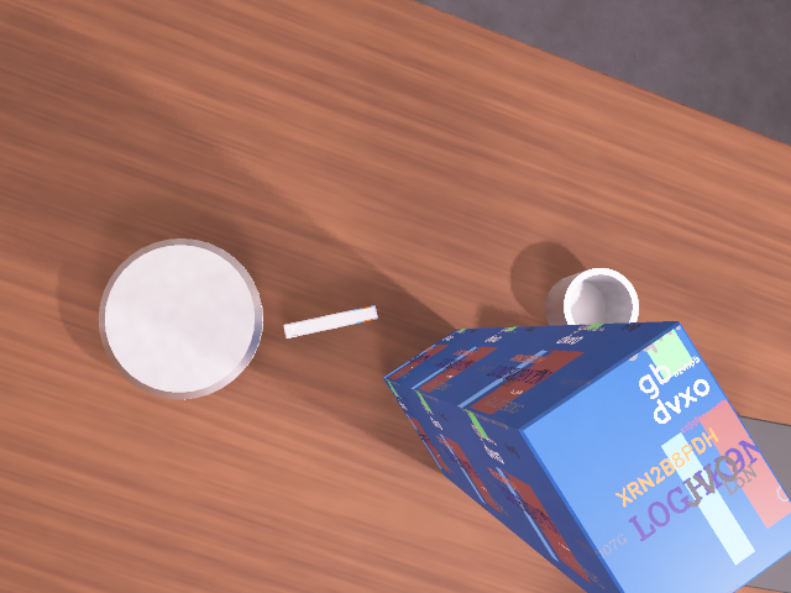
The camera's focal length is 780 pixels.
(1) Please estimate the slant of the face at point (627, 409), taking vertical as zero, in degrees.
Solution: 90°
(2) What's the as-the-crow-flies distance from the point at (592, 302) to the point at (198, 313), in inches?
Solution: 9.1 inches
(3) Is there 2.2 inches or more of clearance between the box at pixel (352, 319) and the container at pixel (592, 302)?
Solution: yep
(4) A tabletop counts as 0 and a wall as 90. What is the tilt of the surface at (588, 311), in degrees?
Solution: 0°
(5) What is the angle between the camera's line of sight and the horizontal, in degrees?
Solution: 81°
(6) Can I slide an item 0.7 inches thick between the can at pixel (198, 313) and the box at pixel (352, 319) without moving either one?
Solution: nope
